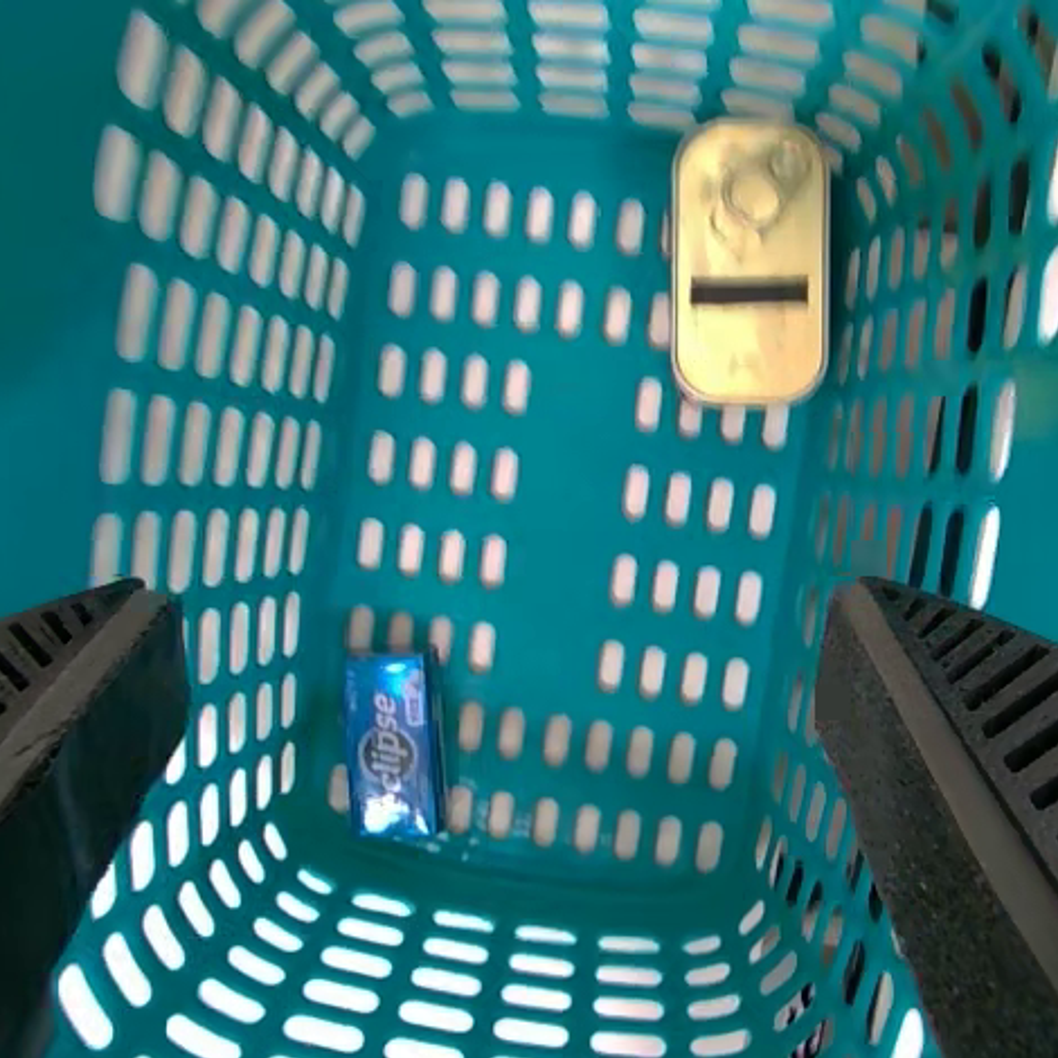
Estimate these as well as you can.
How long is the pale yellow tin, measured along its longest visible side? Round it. 0.10 m
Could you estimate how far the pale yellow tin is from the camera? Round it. 0.32 m
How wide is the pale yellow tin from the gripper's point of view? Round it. 0.06 m
